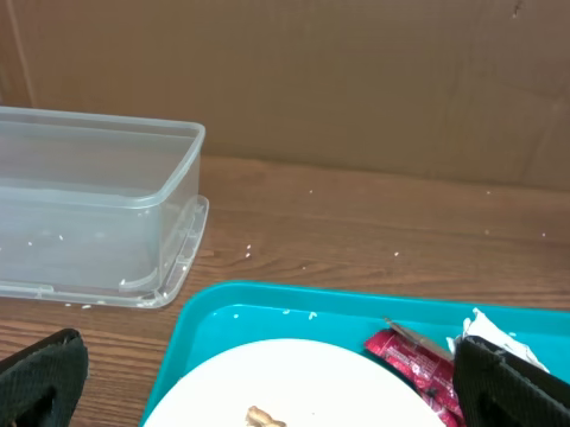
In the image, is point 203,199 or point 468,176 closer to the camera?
point 203,199

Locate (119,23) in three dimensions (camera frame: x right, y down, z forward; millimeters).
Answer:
(-237, -273, 541)

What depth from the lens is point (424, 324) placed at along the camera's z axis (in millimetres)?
337

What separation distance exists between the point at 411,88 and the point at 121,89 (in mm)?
435

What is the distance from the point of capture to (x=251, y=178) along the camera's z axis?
1.846 feet

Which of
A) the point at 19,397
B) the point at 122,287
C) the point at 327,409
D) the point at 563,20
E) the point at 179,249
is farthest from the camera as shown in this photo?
the point at 563,20

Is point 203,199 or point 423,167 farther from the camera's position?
point 423,167

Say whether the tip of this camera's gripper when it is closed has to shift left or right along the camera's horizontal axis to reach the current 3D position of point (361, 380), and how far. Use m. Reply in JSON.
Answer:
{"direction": "right", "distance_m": 0.056}

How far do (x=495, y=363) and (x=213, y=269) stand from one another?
1.053 ft

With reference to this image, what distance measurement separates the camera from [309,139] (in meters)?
0.603

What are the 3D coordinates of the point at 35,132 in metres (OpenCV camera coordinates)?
(-0.280, -0.091, 0.420)

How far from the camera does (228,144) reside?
2.029 feet

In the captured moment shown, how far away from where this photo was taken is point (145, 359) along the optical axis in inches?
11.07

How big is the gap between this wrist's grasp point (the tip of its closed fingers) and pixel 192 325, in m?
0.228

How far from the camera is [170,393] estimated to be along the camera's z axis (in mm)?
231

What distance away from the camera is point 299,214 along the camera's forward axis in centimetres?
48.6

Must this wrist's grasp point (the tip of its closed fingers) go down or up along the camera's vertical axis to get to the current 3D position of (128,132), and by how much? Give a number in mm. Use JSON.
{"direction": "up", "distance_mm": 123}

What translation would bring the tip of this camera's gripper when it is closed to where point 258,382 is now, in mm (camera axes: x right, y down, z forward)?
(-14, 78, 159)

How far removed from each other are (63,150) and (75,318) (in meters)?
0.216

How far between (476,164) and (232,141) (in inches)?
15.02

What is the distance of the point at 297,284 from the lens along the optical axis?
1.219 feet

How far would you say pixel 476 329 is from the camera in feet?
0.867

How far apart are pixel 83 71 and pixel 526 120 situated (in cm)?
66.2

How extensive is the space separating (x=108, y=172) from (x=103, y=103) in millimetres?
216

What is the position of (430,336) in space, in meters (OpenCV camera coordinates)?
(0.122, 0.103, 0.326)

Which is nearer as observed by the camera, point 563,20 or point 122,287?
point 122,287

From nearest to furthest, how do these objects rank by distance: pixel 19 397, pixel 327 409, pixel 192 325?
pixel 19 397 < pixel 327 409 < pixel 192 325
